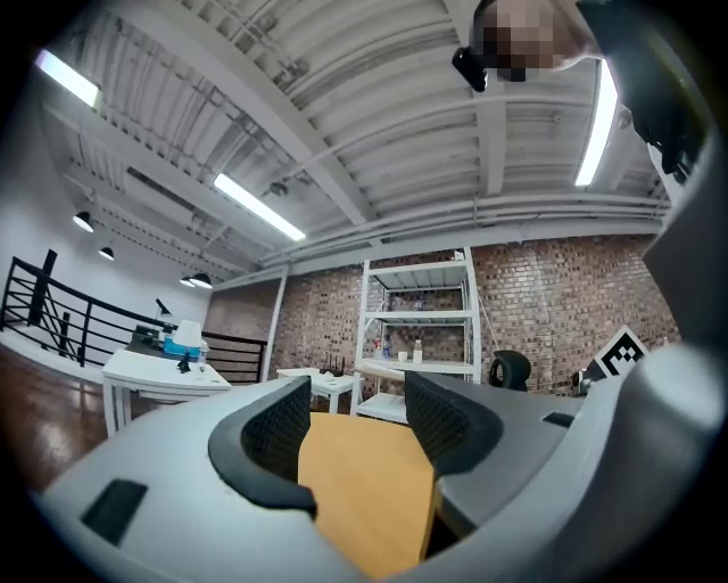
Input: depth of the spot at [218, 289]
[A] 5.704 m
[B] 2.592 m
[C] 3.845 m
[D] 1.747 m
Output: A
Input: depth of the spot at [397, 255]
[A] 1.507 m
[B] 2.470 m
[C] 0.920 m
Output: B
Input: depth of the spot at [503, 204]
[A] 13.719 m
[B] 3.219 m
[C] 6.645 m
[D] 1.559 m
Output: D
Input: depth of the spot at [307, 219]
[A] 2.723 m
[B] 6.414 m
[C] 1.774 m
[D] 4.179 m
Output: A
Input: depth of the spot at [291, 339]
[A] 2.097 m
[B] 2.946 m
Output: B
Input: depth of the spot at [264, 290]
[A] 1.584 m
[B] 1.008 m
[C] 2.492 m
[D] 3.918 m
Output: D
